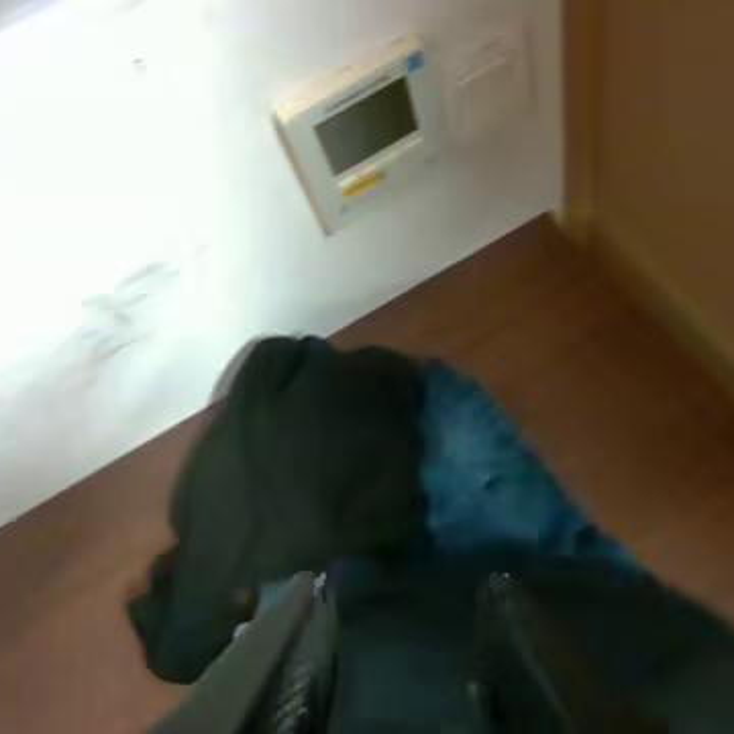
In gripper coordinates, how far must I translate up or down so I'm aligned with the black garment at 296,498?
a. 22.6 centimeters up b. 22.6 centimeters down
b

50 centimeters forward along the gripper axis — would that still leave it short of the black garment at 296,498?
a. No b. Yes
a

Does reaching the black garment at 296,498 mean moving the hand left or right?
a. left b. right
a

